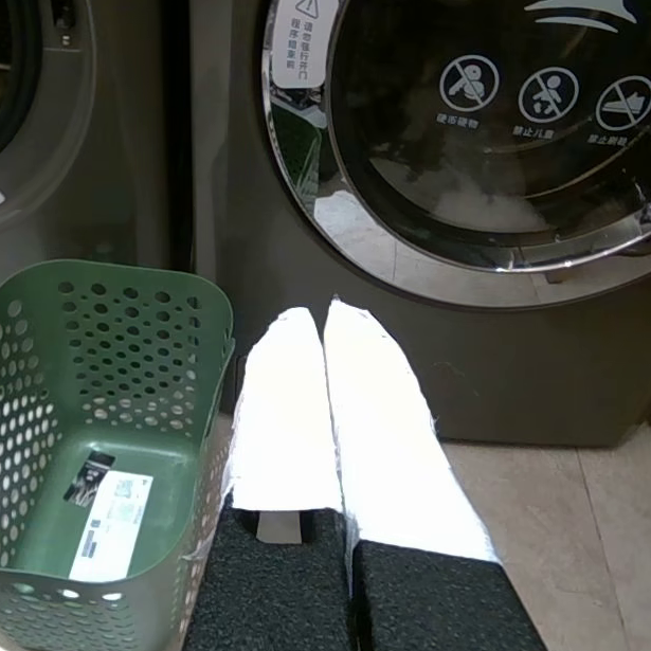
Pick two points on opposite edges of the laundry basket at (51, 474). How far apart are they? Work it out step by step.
Actual size ≈ 44.0 cm
Edges: (29, 648), (79, 262)
Size in the image = sqrt((79 - 29)^2 + (648 - 262)^2) = 389 px
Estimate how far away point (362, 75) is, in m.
0.639
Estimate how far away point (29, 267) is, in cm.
79.7
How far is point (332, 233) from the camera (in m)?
0.763
